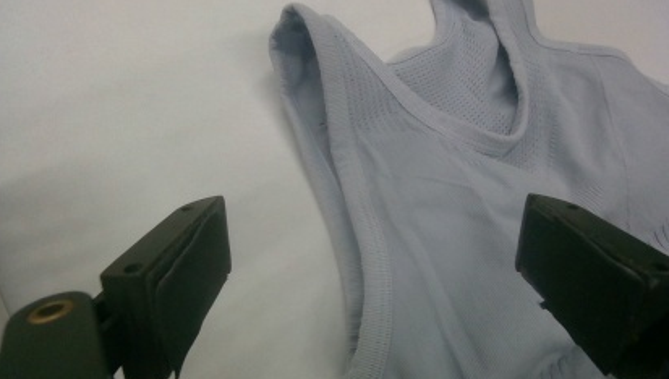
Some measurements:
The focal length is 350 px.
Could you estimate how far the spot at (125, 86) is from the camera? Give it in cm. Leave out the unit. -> 19.0
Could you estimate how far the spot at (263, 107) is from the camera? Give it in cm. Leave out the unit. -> 20.4
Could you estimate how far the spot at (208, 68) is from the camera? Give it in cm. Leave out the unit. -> 20.5
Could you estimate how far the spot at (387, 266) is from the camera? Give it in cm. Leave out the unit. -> 18.4
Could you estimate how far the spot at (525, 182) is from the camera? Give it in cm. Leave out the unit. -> 22.3
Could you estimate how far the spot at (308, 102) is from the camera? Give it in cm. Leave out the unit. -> 20.8
